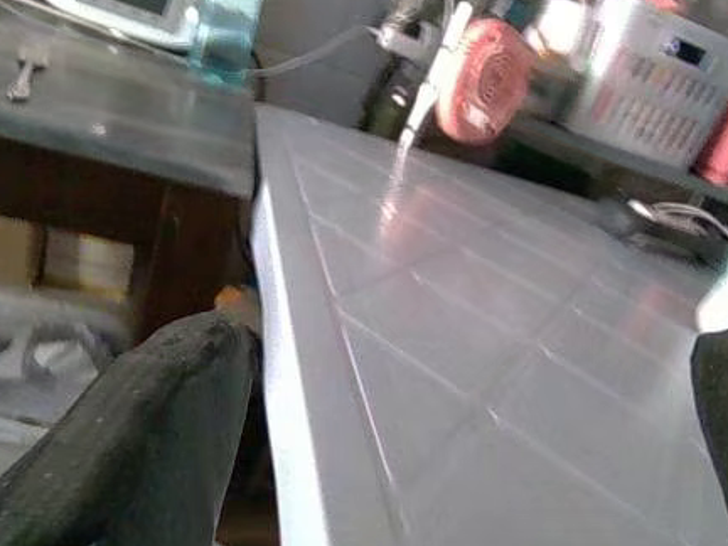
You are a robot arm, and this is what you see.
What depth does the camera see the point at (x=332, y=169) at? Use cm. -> Around 70.0 cm.
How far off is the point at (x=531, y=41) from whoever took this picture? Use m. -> Its depth is about 1.066 m.
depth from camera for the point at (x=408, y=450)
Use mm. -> Its depth is about 286 mm.
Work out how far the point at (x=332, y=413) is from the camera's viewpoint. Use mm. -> That's 296 mm.
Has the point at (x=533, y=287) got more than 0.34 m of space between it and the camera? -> yep
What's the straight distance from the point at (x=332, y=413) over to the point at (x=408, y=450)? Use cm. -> Just about 3.7 cm.
